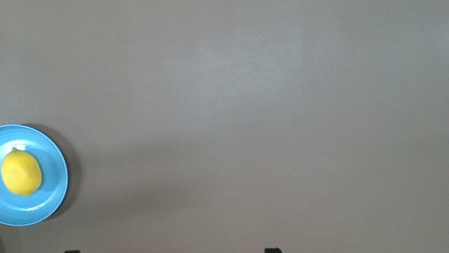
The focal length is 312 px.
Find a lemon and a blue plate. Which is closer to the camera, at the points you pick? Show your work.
Lemon: at (20, 171), depth ≈ 55.0 cm
Blue plate: at (50, 187), depth ≈ 60.5 cm
Depths: 55.0 < 60.5
Closer: lemon
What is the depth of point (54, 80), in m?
0.593
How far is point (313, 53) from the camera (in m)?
0.592
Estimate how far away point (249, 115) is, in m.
0.605
